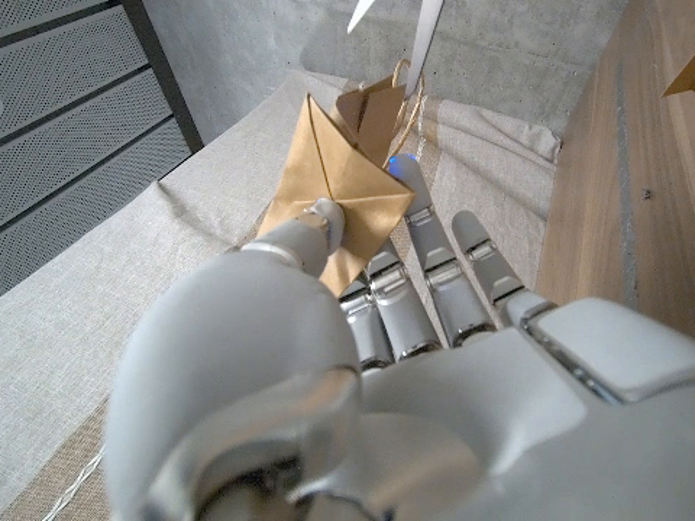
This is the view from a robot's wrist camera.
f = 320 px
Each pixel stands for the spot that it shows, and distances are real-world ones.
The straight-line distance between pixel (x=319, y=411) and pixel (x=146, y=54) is 1702 millimeters.
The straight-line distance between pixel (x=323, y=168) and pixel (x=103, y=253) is 684 millimeters.
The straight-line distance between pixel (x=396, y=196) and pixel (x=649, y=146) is 384 millimeters.
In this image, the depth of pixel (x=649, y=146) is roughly 320 millimeters.
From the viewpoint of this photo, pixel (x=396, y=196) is 113 millimeters away.
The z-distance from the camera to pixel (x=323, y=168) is 124 millimeters.
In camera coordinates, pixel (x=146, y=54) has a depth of 1363 millimeters.
